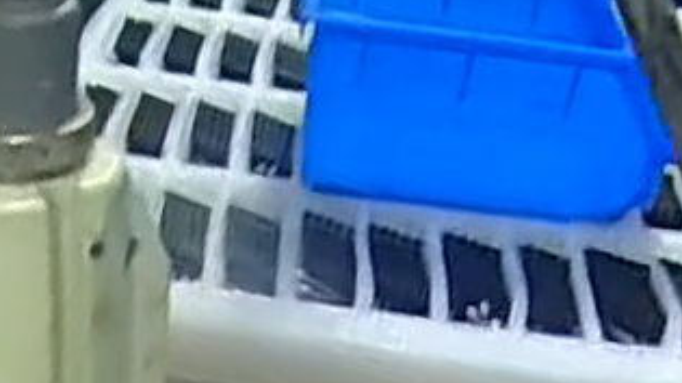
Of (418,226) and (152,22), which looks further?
(152,22)

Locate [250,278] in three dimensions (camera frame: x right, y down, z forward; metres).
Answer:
(-0.031, 0.029, 0.457)

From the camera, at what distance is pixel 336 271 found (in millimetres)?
465

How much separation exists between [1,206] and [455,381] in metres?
0.272

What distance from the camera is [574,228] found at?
1.633ft

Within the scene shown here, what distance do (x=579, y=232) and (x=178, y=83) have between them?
0.563 ft

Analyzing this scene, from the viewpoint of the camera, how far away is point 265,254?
18.29 inches

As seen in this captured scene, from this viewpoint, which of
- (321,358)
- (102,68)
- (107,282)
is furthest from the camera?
(102,68)

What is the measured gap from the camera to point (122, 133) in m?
0.540

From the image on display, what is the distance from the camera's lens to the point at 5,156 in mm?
177

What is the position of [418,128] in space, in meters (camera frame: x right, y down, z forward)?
(0.027, -0.022, 0.475)

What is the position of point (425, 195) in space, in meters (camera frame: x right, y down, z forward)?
(0.030, 0.001, 0.492)

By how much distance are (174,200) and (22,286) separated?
1.000 feet

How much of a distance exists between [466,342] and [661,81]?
0.227 m

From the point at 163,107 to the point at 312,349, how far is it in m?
0.154

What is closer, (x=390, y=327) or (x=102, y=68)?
(x=390, y=327)

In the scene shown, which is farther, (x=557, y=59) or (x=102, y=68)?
(x=102, y=68)

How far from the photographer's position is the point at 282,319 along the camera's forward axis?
430 millimetres

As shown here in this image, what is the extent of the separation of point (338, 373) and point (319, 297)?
0.030 m

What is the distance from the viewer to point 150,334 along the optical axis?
20.3cm

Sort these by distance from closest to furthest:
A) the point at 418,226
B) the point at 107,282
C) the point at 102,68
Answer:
the point at 107,282 → the point at 418,226 → the point at 102,68

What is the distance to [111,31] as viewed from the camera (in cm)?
59.6

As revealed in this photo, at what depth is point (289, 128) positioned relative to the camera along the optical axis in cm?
55.1
